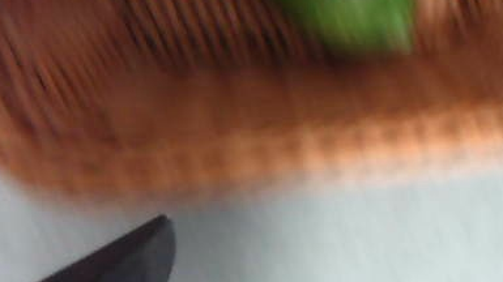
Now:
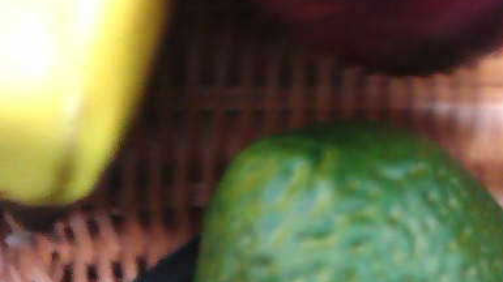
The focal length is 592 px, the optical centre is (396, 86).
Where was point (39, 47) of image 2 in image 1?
out of view
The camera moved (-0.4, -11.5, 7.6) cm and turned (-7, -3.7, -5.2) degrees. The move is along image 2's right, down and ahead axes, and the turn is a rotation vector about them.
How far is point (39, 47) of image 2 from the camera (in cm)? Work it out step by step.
Match in image 1: out of view, so can't triangulate
Depth by eye ≈ 8.6 cm
